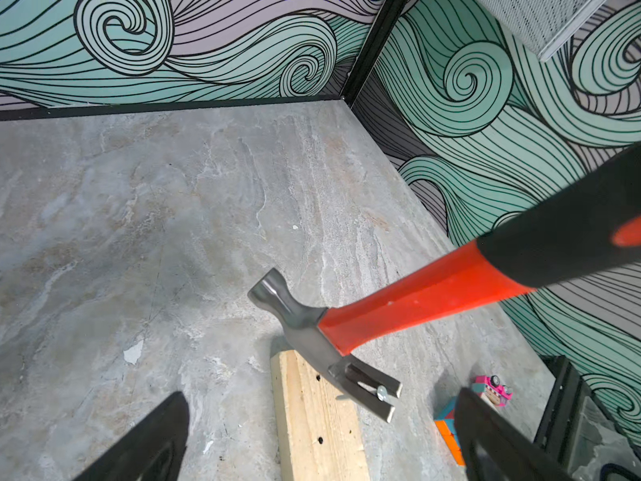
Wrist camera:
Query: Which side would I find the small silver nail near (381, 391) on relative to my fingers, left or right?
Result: right
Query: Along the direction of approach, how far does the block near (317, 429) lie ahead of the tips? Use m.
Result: 0.099 meters
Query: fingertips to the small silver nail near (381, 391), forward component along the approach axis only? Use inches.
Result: 1.8 inches
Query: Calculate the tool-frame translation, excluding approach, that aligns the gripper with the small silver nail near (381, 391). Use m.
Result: right by 0.036 meters, down by 0.059 meters
